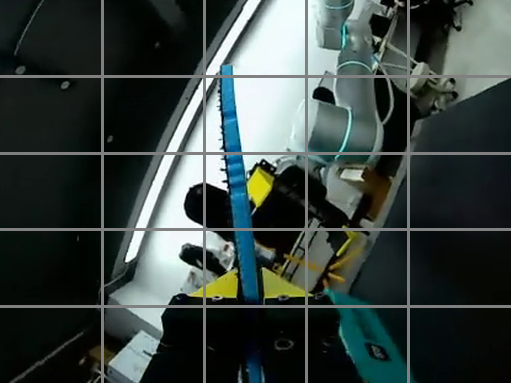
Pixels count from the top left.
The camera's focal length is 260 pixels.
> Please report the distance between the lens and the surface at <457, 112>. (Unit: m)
0.58
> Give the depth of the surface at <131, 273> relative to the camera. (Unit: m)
3.62
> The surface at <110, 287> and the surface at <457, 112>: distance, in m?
4.08
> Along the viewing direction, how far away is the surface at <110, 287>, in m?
3.17
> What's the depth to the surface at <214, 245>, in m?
3.38
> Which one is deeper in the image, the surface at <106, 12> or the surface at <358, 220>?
surface at <358, 220>
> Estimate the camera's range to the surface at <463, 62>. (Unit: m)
1.68
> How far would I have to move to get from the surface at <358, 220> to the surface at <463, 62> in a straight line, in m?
2.18
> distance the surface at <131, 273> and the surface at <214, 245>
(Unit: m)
1.54
